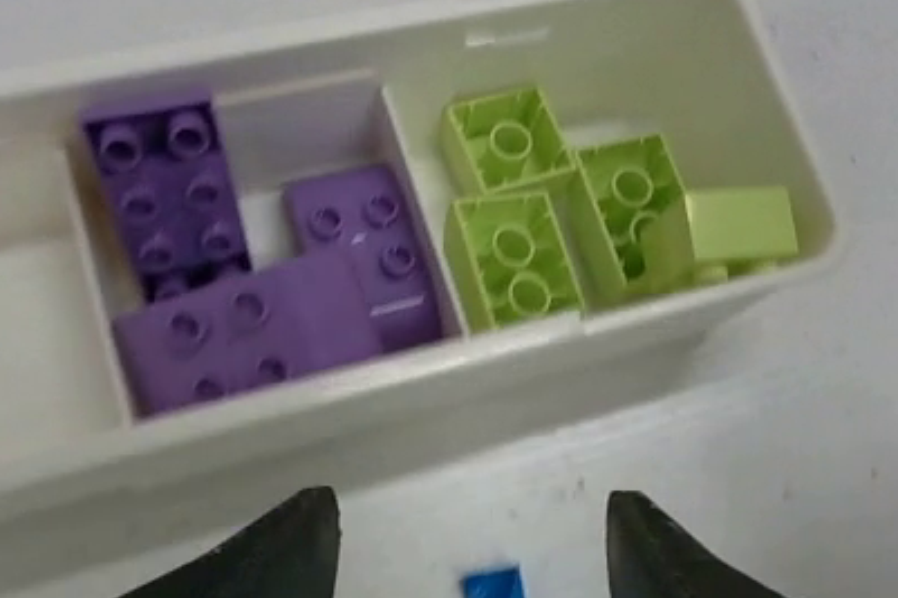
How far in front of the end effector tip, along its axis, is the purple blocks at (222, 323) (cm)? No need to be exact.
Roughly 7 cm.

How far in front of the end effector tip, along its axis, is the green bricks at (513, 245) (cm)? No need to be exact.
Roughly 12 cm.

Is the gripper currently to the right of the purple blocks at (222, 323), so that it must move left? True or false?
True

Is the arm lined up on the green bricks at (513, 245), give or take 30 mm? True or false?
False

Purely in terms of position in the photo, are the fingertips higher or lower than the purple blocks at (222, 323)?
Lower.

